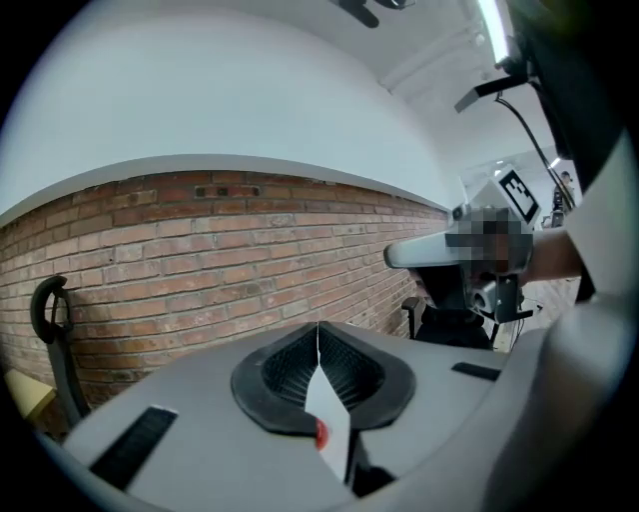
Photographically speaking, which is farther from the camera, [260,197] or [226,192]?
[260,197]

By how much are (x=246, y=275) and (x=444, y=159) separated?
3339mm

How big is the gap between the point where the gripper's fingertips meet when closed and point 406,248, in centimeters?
9.5

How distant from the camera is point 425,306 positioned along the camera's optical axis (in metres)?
1.014

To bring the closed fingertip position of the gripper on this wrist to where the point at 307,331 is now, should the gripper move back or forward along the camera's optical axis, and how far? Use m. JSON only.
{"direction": "back", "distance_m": 0.018}

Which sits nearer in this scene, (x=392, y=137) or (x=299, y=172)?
(x=299, y=172)

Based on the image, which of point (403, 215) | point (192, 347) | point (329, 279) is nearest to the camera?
point (192, 347)

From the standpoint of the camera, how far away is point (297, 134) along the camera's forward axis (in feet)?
1.454

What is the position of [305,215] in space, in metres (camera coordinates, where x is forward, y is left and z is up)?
(0.603, 0.058, 0.158)

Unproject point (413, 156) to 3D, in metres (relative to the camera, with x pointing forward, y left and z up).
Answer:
(1.045, -0.818, 0.846)

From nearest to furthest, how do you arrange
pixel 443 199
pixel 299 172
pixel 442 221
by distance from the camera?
pixel 299 172 < pixel 443 199 < pixel 442 221

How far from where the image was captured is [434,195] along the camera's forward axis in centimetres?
127.2

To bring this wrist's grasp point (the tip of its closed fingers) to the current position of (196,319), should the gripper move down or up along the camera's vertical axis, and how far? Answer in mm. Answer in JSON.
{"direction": "down", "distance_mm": 147}

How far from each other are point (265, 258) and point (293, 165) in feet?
1.087

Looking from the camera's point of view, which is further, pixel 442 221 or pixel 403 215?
pixel 442 221

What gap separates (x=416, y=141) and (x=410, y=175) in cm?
68.8

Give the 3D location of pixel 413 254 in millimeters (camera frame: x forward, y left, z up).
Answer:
(124, -86, 0)

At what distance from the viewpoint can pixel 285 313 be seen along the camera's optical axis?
0.525 meters

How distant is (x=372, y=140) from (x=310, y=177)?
0.481 m

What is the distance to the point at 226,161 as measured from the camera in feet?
1.167

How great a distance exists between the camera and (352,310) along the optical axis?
709 millimetres

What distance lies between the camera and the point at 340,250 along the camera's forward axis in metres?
0.694

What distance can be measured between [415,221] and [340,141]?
105.9 cm

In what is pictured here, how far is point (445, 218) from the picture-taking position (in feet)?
6.824

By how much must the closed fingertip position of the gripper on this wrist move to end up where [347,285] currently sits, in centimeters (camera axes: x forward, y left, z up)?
(59.1, -12.8, -9.6)

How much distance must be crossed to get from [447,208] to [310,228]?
2.263m

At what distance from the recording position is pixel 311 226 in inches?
24.19
